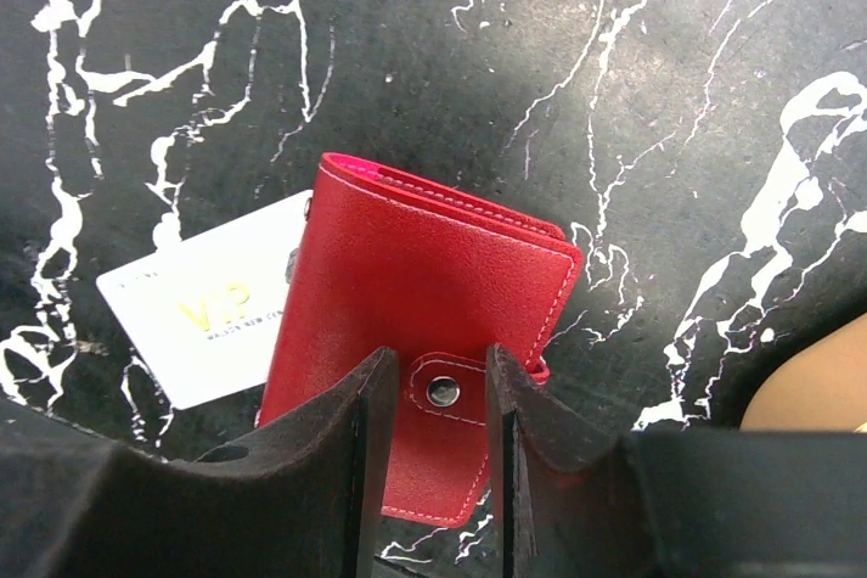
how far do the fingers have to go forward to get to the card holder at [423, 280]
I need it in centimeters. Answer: Around 0.9 centimeters.
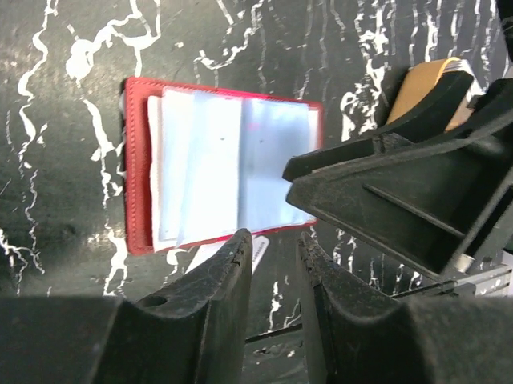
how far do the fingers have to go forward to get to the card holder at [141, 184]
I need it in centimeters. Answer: Around 5.3 centimeters.
